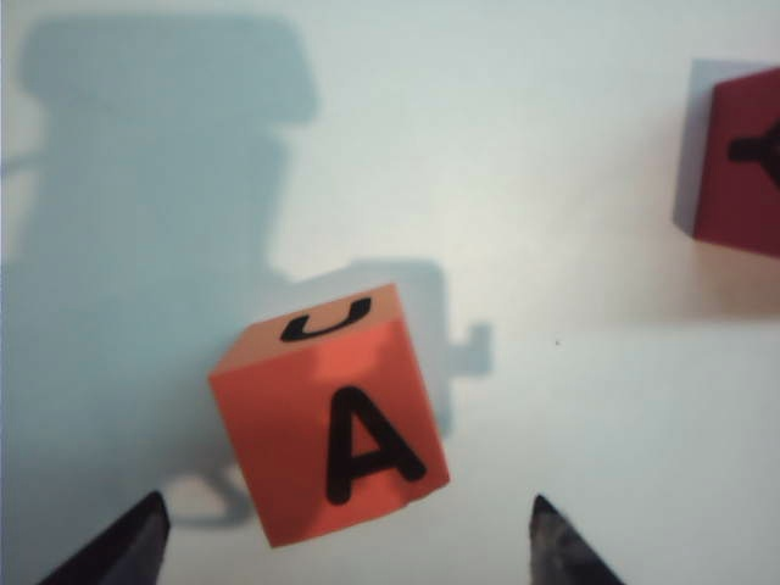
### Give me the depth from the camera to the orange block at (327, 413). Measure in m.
Somewhere near 0.144 meters.

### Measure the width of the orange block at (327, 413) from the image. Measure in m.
0.053 meters, roughly.

